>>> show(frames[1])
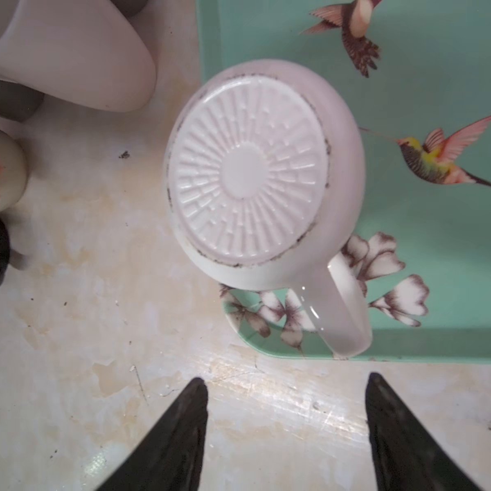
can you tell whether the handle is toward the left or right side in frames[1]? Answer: Right.
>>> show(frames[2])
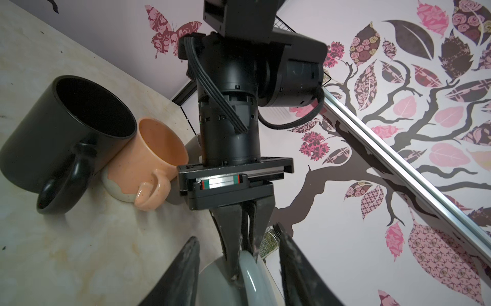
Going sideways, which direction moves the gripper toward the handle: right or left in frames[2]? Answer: Left.
